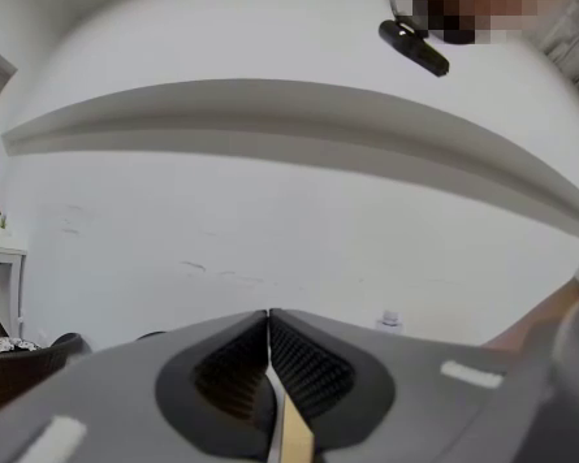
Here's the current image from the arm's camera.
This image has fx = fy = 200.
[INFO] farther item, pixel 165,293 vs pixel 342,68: pixel 165,293
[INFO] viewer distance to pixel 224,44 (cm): 43
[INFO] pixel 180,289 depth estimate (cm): 49
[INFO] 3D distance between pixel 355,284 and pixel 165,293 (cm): 53
